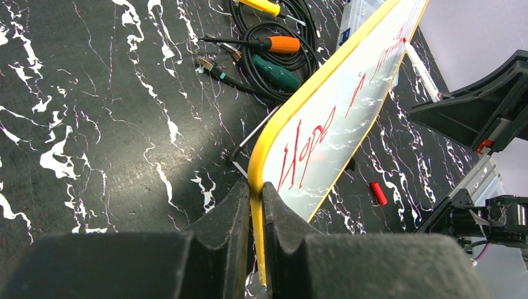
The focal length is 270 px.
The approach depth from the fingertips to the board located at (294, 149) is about 1.8 centimetres.
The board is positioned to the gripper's right.
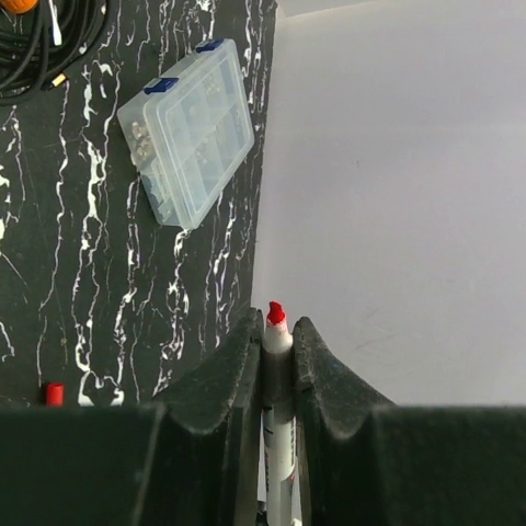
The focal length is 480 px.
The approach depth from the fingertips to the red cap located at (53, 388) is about 8.0 centimetres.
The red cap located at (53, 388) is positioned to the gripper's left.
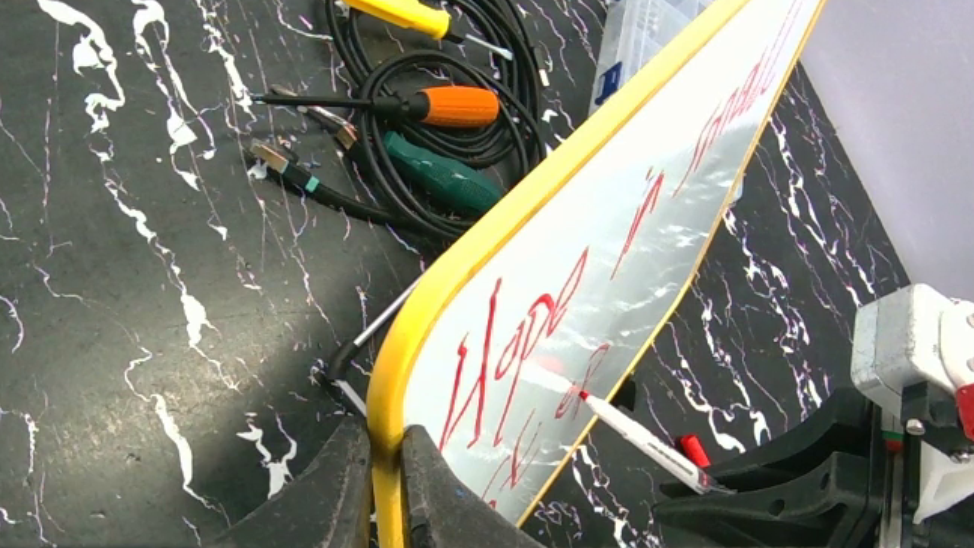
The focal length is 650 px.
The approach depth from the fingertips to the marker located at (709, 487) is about 7.7 centimetres.
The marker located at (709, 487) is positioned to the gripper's right.
